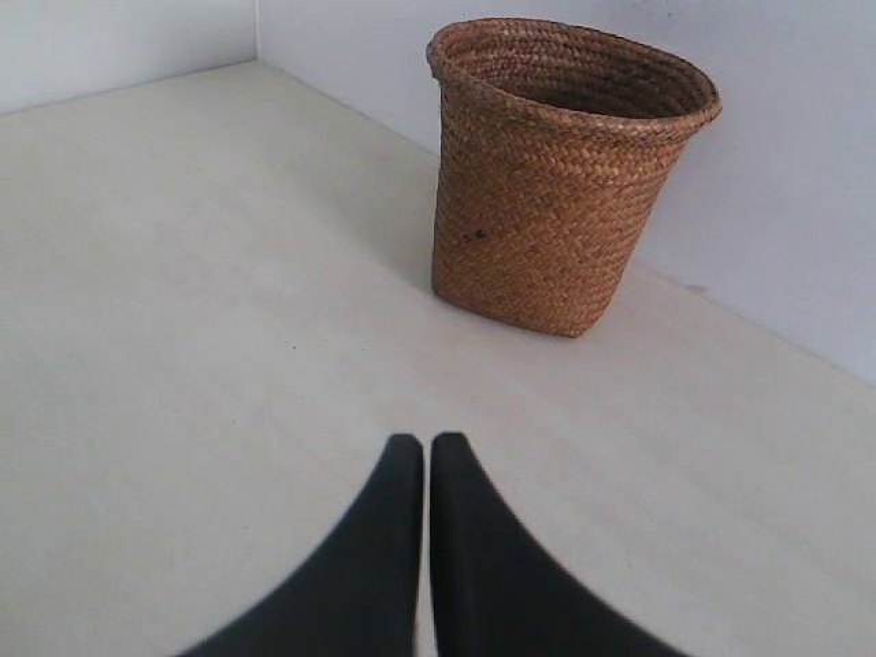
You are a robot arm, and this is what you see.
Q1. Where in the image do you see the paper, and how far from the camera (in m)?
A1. Not in the image.

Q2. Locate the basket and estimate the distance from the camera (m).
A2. 561,179, 0.539 m

